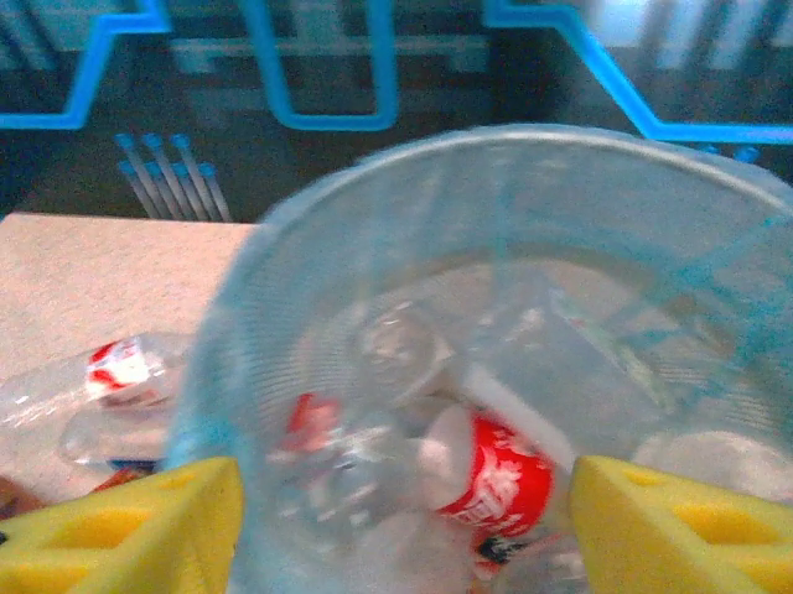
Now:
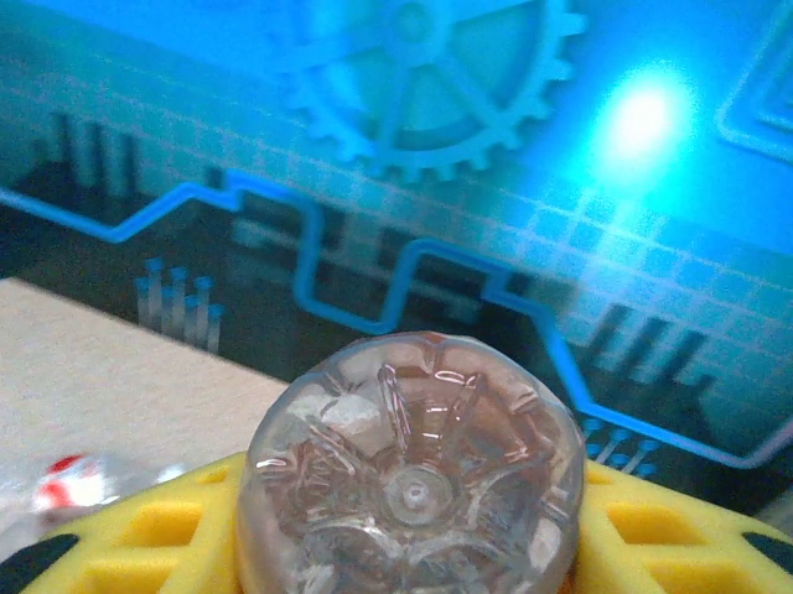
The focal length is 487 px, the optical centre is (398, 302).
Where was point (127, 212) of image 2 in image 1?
[65, 84]
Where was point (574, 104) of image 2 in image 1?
out of view
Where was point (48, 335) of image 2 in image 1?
[67, 252]
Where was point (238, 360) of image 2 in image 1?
[255, 218]
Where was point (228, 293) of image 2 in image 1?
[210, 143]
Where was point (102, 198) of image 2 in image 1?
[33, 80]
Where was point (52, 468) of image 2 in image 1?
[92, 358]
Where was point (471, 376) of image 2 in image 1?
moved
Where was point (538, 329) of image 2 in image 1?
[569, 44]
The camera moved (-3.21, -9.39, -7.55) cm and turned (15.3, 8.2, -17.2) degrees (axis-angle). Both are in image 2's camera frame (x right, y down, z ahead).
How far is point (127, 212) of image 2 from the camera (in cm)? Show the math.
Same point in image 1: (65, 84)
Lens distortion: small
Without the rotation = (65, 84) rotated by (-15.3, -8.2, 17.2) degrees = (60, 116)
Parallax in y = 116 - 212 = -96 px
Pixels from centre = 116 - 302 = -186 px
Depth = (focal length * move down - pixels from centre * move ahead) / parallax = (487 * (-9.39) - (-186) * (-7.55)) / (-96) = (-4572.93 - 1404.3) / (-96) = -5977.23 / (-96) = 62.3 cm
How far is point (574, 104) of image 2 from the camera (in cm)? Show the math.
Same point in image 1: out of view, so can't triangulate
Depth by eye: about 42.9 cm
